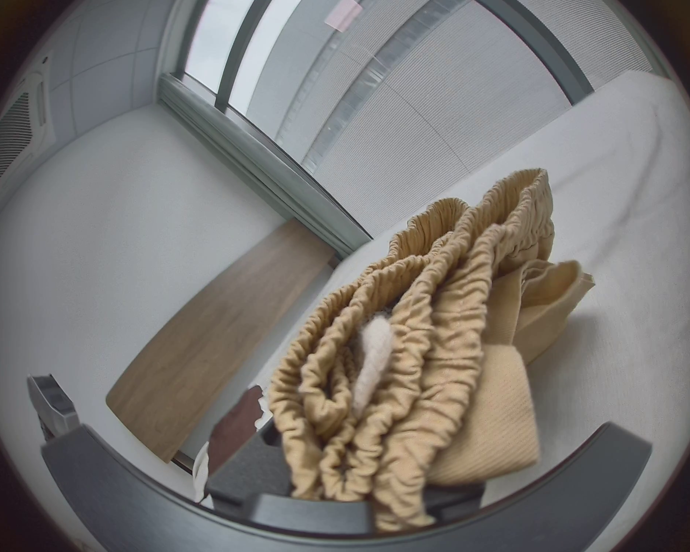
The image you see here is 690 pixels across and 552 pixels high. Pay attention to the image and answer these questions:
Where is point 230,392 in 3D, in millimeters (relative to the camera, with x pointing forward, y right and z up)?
(699, -520, -525)

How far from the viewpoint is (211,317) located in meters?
0.78

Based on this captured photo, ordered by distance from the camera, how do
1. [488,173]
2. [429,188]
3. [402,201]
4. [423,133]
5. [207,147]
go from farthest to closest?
[207,147] > [402,201] > [429,188] > [423,133] > [488,173]

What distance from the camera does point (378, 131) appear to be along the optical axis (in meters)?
0.81

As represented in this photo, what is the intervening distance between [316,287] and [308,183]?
2.148ft

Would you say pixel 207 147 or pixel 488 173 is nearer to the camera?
pixel 488 173

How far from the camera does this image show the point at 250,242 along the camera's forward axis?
1.12 metres

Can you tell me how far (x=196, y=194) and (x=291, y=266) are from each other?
813 millimetres

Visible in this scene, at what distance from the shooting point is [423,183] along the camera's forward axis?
0.87 meters

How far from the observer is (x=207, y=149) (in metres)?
1.12

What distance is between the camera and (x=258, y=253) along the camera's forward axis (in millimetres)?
1039

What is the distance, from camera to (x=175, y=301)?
75.5 centimetres

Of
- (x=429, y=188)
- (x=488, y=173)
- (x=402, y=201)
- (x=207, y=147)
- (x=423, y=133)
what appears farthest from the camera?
(x=207, y=147)

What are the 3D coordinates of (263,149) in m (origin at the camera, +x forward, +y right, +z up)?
(1.009, -0.510, 0.795)

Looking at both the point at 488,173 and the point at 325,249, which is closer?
the point at 488,173

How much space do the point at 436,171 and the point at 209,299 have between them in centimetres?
126.4

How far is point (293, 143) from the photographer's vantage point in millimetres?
1070

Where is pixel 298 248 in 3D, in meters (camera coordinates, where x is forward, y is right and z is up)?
(1.193, -0.298, 0.176)

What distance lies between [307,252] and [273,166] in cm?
57.8

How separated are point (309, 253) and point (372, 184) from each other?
0.58 m

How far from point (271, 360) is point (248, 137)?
1.31m

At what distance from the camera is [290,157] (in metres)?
1.15
